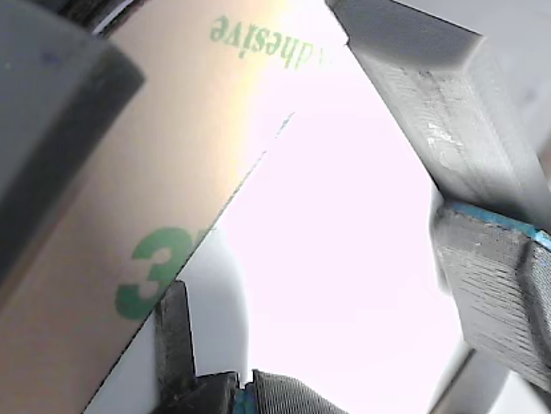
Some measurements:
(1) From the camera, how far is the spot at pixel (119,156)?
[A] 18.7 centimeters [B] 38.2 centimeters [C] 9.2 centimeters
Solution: [C]
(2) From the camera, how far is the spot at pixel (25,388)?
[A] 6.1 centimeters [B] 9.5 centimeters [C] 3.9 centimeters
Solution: [B]
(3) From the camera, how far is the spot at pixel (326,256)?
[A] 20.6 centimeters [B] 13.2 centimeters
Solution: [B]
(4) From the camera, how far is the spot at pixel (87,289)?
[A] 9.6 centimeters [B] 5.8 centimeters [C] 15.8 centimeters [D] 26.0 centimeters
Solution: [A]
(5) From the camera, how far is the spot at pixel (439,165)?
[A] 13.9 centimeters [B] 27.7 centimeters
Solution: [A]
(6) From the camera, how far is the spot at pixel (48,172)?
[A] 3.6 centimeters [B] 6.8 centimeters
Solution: [B]
